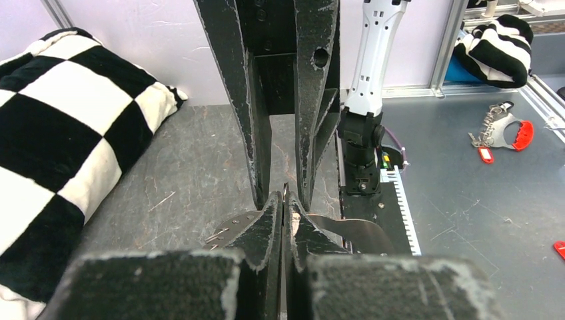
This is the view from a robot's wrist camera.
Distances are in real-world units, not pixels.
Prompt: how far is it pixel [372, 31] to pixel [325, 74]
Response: around 39.0 centimetres

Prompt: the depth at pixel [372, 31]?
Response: around 47.4 centimetres

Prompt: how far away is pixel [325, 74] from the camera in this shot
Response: around 14.6 centimetres

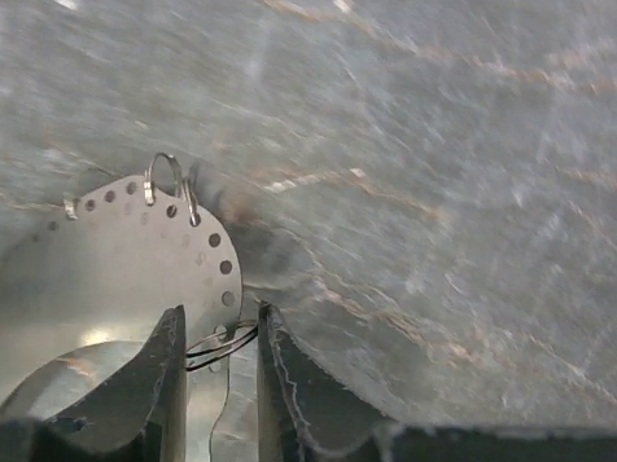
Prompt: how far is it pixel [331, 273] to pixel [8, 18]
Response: around 16.2 centimetres

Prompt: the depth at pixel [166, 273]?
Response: around 19.0 centimetres

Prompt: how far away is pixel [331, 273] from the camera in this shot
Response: around 19.2 centimetres

